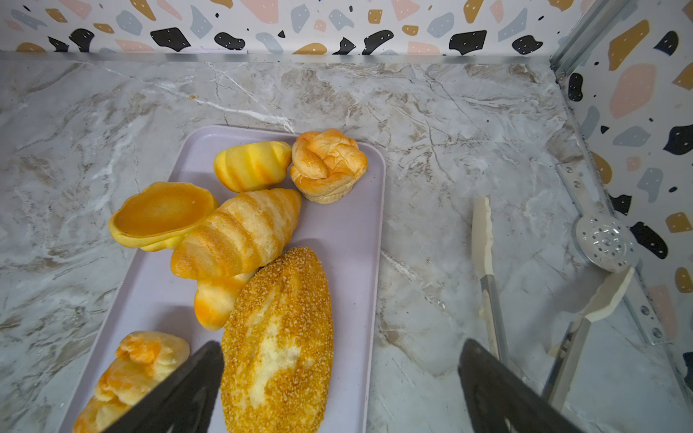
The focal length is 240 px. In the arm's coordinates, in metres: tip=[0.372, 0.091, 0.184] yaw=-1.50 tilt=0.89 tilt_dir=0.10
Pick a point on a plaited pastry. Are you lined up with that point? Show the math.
Plaited pastry: at (330, 163)
Going straight down, the gripper lands at: (344, 339)
Offset right in the picture ≈ -0.014 m
Offset up in the picture ≈ 0.170 m
Picture right, in the arm's axes = (cos(yaw), sin(yaw)) = (cos(-1.50), sin(-1.50)) = (0.071, -0.997)
Picture up, in the arm's axes = (-sin(yaw), cos(yaw)) = (0.997, 0.071)
Move = offset right * picture right + offset up * picture up = -0.014 * (0.071, -0.997) + 0.170 * (0.997, 0.071) = (0.168, 0.026) m
Goal = tip + move = (0.372, 0.091) + (0.168, 0.026) = (0.540, 0.117) m
Length of the move = sqrt(0.168^2 + 0.026^2) = 0.170 m
Lined up (within 0.02 m)? 0.170 >= 0.02, so no
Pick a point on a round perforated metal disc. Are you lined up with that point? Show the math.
Round perforated metal disc: at (605, 238)
Going straight down, the gripper lands at: (344, 339)
Offset right in the picture ≈ 0.302 m
Offset up in the picture ≈ 0.097 m
Picture right, in the arm's axes = (cos(yaw), sin(yaw)) = (cos(-1.50), sin(-1.50)) = (0.071, -0.997)
Picture up, in the arm's axes = (-sin(yaw), cos(yaw)) = (0.997, 0.071)
Move = offset right * picture right + offset up * picture up = 0.302 * (0.071, -0.997) + 0.097 * (0.997, 0.071) = (0.118, -0.294) m
Goal = tip + move = (0.372, 0.091) + (0.118, -0.294) = (0.490, -0.203) m
Length of the move = sqrt(0.118^2 + (-0.294)^2) = 0.317 m
Lined up (within 0.02 m)? 0.317 >= 0.02, so no
